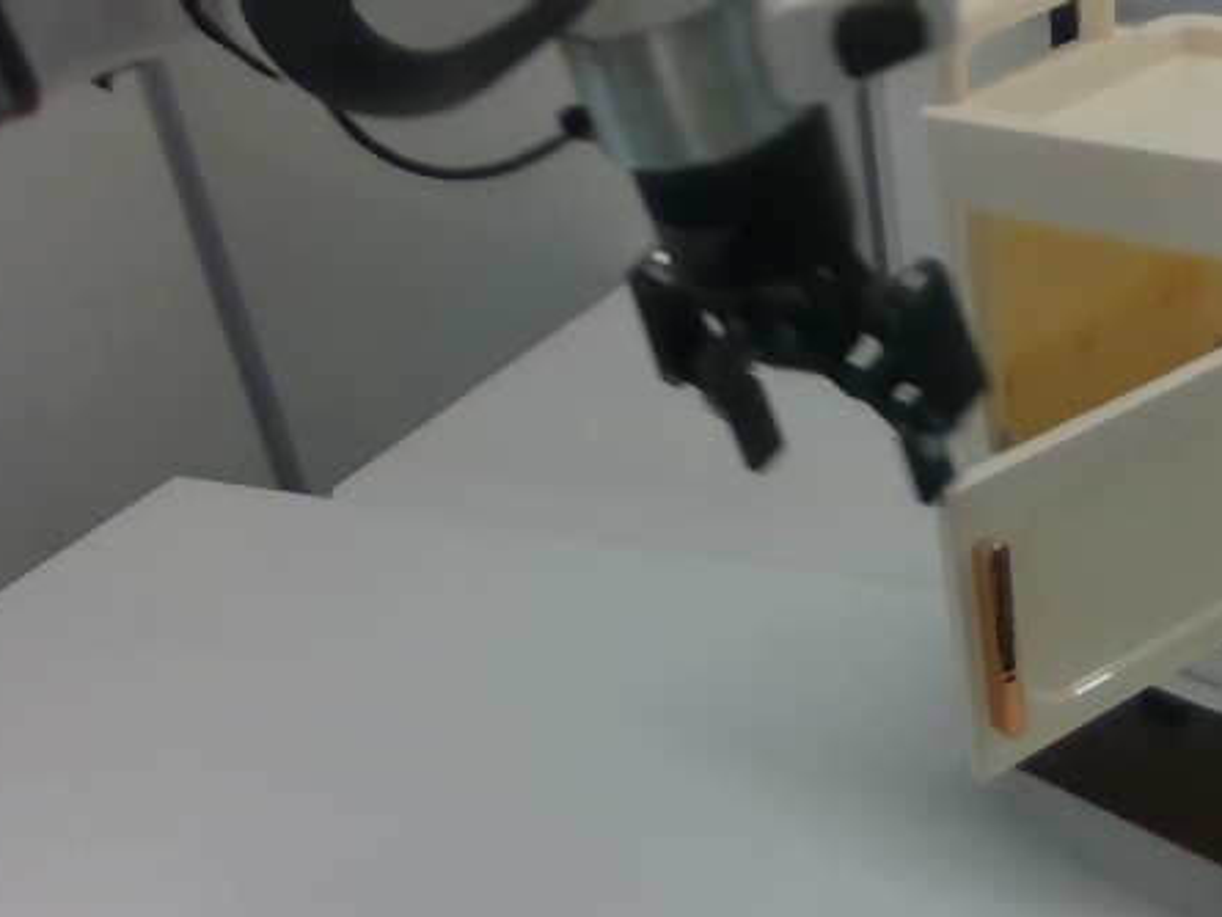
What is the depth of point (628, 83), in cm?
54.1
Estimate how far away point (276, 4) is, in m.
0.461
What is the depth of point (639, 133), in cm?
55.5
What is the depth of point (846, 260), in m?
0.606
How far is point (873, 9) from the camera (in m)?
0.545
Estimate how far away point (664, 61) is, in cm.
53.3
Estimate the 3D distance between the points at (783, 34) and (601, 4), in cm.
5.9
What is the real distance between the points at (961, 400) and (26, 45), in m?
0.332
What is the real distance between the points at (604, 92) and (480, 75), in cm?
6.1
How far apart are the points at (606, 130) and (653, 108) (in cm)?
2.6
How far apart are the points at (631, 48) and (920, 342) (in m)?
0.142
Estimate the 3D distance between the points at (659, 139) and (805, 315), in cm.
9.6
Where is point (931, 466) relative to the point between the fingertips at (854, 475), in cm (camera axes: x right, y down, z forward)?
3.0, 0.2, -4.4
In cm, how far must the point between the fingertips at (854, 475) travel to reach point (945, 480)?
5.6
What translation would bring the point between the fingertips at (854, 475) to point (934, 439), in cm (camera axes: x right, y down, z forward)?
3.0, -0.7, -5.8
